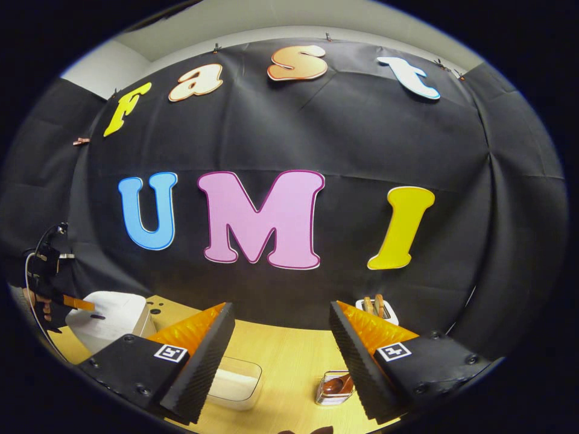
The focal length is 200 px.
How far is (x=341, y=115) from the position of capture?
1.539ft

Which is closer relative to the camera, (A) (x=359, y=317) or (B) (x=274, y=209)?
(A) (x=359, y=317)

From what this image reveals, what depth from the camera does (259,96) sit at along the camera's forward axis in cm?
47.4

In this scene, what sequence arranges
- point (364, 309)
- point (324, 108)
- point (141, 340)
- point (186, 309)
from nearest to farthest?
1. point (141, 340)
2. point (324, 108)
3. point (364, 309)
4. point (186, 309)

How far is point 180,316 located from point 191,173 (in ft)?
2.156

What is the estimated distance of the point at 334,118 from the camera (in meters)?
0.472

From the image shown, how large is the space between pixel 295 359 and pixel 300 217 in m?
0.505

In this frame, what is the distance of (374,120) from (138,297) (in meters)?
0.949

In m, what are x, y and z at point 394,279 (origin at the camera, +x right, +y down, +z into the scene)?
(0.368, 0.241, 0.566)

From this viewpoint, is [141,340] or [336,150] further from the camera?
[336,150]

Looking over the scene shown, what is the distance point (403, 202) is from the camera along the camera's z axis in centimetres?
47.9

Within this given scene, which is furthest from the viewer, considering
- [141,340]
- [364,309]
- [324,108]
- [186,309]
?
[186,309]

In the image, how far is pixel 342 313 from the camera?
116mm

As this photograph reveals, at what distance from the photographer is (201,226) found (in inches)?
20.89

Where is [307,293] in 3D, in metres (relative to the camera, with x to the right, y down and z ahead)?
(0.061, 0.281, 0.583)

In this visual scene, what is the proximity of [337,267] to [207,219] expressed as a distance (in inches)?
16.40

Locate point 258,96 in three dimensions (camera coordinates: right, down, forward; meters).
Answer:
(-0.086, -0.414, 0.474)

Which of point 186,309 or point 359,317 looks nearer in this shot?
point 359,317

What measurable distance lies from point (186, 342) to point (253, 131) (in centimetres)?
54.2

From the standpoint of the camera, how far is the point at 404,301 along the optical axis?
0.559 m

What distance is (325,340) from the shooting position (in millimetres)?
554

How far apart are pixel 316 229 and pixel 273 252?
5.52 inches

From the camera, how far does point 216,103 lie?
0.472 meters
